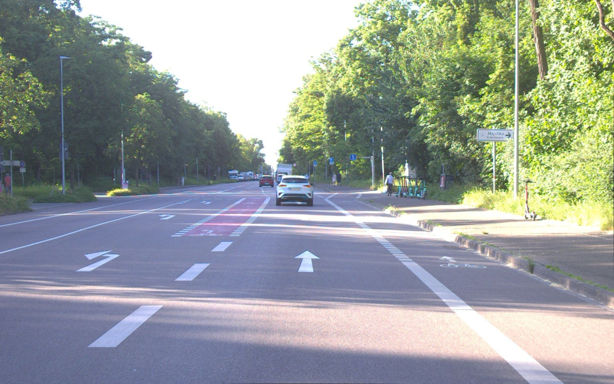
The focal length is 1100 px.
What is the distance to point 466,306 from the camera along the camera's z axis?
43.2 ft

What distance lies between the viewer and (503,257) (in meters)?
21.5

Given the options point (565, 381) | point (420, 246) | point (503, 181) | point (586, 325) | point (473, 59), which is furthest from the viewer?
point (473, 59)

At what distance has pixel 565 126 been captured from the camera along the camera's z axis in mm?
35578

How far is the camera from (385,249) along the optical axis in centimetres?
2287

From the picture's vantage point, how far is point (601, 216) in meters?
27.4

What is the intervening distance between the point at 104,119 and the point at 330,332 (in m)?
57.3

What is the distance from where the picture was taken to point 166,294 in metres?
13.9

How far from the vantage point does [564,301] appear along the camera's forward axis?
13.8 m

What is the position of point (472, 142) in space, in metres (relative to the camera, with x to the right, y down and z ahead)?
(7.85, -2.12, 51.38)

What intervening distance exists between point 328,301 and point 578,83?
1104 inches

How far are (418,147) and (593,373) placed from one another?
195 feet

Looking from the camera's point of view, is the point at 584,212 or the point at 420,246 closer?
the point at 420,246

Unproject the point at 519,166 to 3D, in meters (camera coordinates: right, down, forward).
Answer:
(8.57, -0.84, 43.81)

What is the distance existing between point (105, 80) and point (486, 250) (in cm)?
4665

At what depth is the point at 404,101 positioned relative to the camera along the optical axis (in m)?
67.6

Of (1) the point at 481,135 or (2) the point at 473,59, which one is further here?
(2) the point at 473,59

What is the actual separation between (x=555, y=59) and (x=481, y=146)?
8.13 metres

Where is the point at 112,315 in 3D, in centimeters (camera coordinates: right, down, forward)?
(-208, 137, 1184)

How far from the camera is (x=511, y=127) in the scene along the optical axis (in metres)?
44.6

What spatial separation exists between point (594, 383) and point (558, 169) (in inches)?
1077

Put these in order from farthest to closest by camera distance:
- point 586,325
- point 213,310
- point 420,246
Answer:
point 420,246 > point 213,310 > point 586,325

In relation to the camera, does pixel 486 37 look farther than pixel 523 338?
Yes
